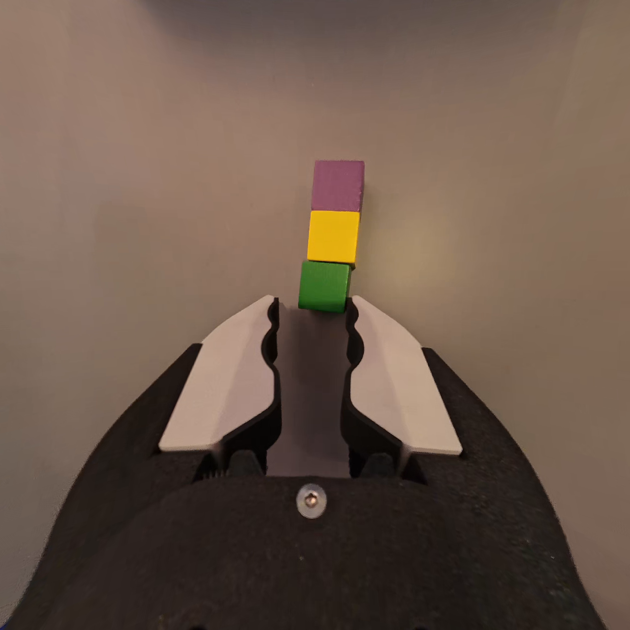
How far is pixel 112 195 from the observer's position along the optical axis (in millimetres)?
182

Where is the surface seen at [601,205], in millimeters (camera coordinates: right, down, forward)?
(146, -56, 135)

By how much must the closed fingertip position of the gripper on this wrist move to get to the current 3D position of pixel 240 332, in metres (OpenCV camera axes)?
(-0.027, 0.014, -0.045)

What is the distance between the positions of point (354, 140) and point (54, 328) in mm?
248

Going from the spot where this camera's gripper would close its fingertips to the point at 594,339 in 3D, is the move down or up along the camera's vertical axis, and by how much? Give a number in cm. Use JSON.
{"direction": "down", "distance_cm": 2.0}

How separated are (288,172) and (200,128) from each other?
0.07m

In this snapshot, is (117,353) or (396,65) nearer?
(396,65)

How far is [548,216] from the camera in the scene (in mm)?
139

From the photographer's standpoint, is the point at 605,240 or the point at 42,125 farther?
the point at 42,125

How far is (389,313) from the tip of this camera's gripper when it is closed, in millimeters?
47

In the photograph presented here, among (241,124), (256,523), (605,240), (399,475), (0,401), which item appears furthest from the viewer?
(0,401)

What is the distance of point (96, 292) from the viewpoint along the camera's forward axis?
18.9cm

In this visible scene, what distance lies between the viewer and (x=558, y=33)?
133 mm

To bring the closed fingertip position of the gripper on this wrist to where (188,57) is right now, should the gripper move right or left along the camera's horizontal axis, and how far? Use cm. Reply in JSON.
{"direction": "left", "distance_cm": 7.9}

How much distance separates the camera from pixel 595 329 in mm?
139

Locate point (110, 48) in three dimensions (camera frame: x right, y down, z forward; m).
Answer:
(-0.135, -0.176, 0.175)

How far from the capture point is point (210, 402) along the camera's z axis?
7.2 centimetres

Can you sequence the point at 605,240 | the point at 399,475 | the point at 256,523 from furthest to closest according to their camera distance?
1. the point at 605,240
2. the point at 399,475
3. the point at 256,523

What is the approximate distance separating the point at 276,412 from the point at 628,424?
19.0 centimetres

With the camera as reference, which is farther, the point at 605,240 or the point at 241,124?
the point at 241,124

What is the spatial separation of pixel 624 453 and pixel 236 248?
0.807 ft

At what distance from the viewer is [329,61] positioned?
15.3 centimetres

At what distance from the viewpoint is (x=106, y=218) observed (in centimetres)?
18.4

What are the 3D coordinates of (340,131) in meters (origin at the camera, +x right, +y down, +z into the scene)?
(0.015, -0.107, 0.154)

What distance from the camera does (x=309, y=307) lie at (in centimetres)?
13.9

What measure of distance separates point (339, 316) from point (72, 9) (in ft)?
0.89

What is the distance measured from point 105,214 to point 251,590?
0.746 ft
